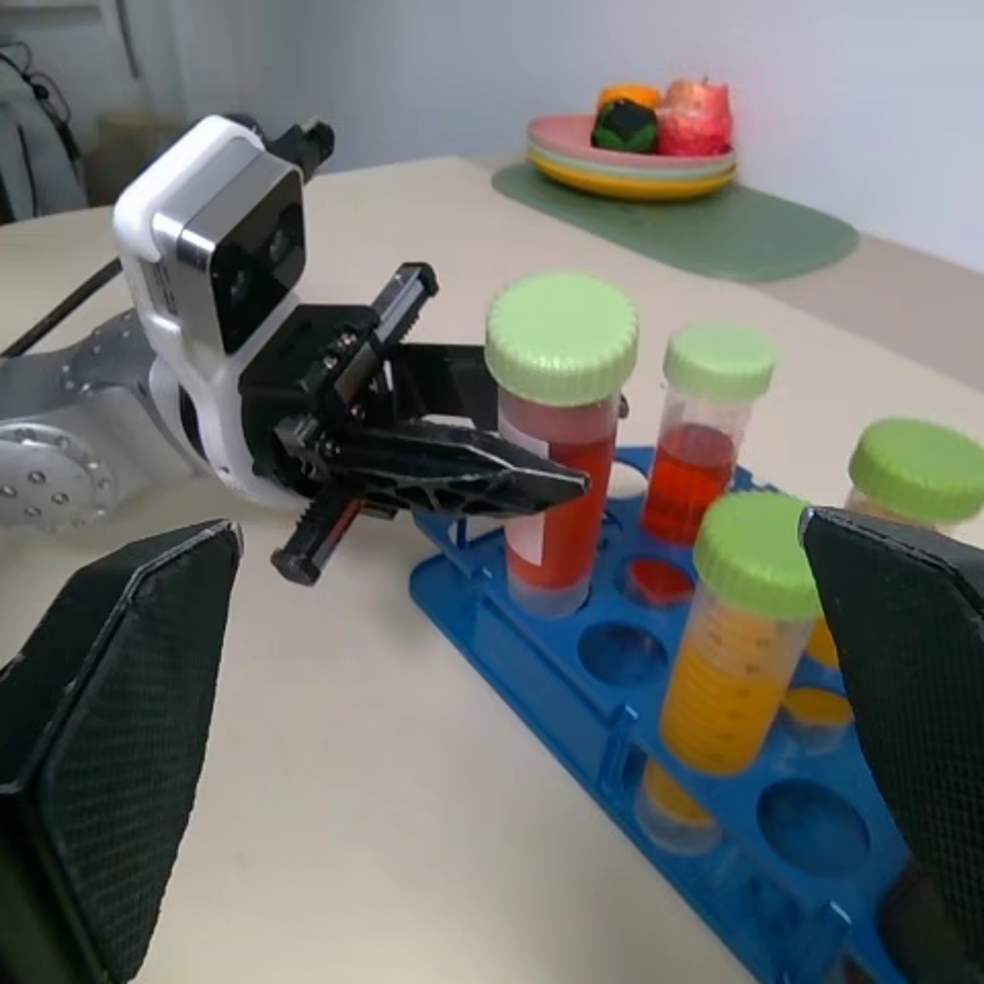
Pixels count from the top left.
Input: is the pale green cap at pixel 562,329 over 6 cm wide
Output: no
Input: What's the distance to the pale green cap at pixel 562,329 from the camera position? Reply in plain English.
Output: Maybe 20.6 cm.
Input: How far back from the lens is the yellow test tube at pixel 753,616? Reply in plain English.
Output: Roughly 18.3 cm.
